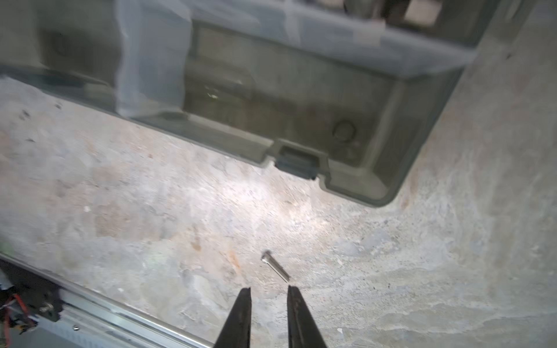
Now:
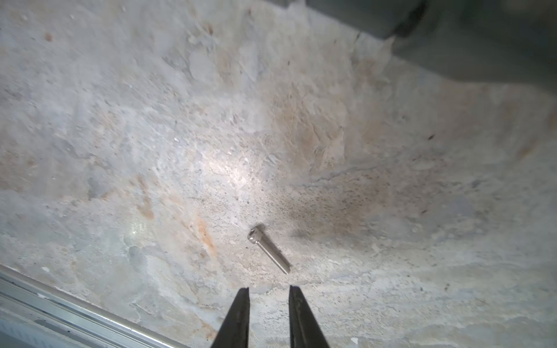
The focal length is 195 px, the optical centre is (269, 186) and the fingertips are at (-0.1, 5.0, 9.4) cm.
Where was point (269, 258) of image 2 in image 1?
[275, 272]
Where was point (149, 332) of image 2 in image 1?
[192, 336]
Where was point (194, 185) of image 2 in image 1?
[227, 228]
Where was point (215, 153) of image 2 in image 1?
[240, 210]
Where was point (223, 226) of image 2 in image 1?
[245, 253]
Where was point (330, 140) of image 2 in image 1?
[303, 202]
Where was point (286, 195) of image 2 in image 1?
[282, 232]
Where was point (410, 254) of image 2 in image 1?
[361, 265]
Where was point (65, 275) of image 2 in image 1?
[134, 294]
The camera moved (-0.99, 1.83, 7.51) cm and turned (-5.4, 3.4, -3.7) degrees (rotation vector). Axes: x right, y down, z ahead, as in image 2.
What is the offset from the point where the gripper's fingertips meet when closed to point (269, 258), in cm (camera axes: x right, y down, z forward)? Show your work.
In image 1: (275, 272)
Lens distortion: small
Without the rotation = (275, 272) rotated by (5.4, -3.4, 3.7) degrees = (259, 251)
Parallax in x = 259 - 269 = -10 px
Pixels from centre = 259 - 269 = -10 px
Depth = (focal length · move right - pixels from centre · move ahead) / parallax = (195 · (-0.99) - (-10) · 7.51) / (-10) = (-193.05 - (-75.1)) / (-10) = -117.95 / (-10) = 11.8 cm
Right of the camera ≈ 0.0 cm
Down from the camera ≈ 4.0 cm
Offset = (right, down, depth) - fingertips = (0.0, 4.0, 11.8) - (-0.1, 5.0, 9.4) = (0.1, -1.0, 2.4) cm
Between the fingers? no
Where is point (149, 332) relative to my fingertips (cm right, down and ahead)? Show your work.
In image 1: (192, 336)
Lens distortion: small
Without the rotation = (192, 336) rotated by (5.4, -3.4, 3.7) degrees = (175, 307)
Parallax in x = 175 - 149 = 26 px
Pixels from centre = 175 - 269 = -94 px
Depth = (focal length · move right - pixels from centre · move ahead) / parallax = (195 · (-0.99) - (-94) · 7.51) / 26 = (-193.05 - (-705.94)) / 26 = 512.89 / 26 = 19.7 cm
Right of the camera ≈ -12.1 cm
Down from the camera ≈ 13.7 cm
Offset = (right, down, depth) - fingertips = (-12.1, 13.7, 19.7) - (-0.1, 5.0, 9.4) = (-12.0, 8.7, 10.3) cm
Between the fingers? no
